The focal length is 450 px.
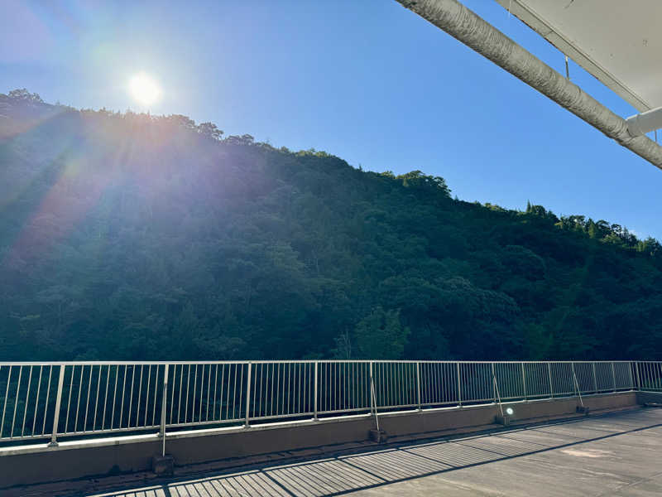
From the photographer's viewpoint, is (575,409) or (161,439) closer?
(161,439)

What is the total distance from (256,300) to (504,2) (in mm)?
38697

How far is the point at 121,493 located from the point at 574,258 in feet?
222

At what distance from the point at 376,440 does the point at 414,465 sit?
176cm

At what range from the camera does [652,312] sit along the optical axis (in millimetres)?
45156

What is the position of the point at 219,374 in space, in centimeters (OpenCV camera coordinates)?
(-754, 855, 3069)

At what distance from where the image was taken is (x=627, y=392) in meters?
15.7

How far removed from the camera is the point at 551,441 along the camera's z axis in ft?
29.4

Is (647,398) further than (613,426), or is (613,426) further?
(647,398)

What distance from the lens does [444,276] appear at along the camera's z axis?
48281mm

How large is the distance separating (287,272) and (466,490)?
3703 cm

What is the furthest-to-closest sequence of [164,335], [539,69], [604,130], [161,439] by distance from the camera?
1. [164,335]
2. [161,439]
3. [604,130]
4. [539,69]

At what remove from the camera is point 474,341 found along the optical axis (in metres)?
43.6

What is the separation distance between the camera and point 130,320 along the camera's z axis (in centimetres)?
3478

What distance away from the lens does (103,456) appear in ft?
18.6

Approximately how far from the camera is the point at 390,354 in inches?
1497

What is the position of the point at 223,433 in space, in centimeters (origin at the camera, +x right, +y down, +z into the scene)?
(-160, 274, 671)

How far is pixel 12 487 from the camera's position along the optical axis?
5.07 metres

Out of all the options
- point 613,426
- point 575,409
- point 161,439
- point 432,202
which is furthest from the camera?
point 432,202

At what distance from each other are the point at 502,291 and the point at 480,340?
31.6 feet

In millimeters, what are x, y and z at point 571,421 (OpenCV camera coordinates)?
(6447, 4627, 12148)

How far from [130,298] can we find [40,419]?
12.0 metres

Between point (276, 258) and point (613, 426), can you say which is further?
point (276, 258)
